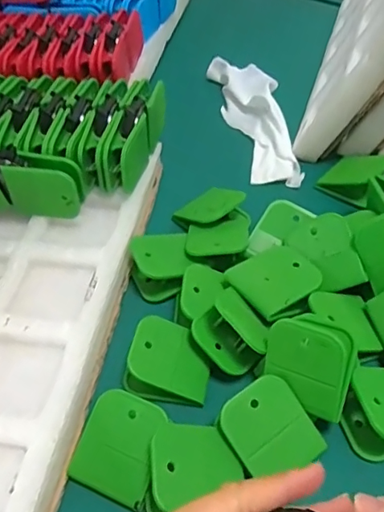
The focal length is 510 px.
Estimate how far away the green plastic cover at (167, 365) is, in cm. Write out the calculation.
Opposite edges: (127, 355), (209, 372)
True size ~ 5.5 cm
Size in the image = sqrt((209 - 127)**2 + (372 - 355)**2) = 84 px
Distance = focal length * true size / size in the image = 510 * 5.5 / 84 = 33.4 cm
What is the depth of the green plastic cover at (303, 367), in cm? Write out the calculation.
Opposite edges: (313, 314), (314, 416)
True size ~ 6.1 cm
Size in the image = sqrt((314 - 313)**2 + (416 - 314)**2) = 102 px
Distance = focal length * true size / size in the image = 510 * 6.1 / 102 = 30.5 cm
